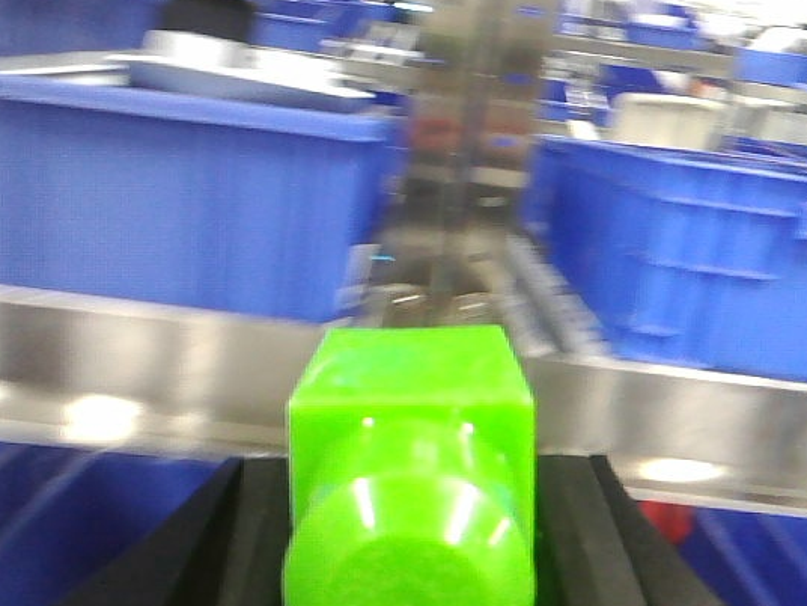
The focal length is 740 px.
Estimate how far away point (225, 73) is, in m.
0.633
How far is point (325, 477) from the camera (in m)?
0.091
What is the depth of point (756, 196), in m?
0.535
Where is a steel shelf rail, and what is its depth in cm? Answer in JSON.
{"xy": [89, 374], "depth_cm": 52.7}
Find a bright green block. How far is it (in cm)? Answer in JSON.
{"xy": [410, 546], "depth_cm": 8.2}
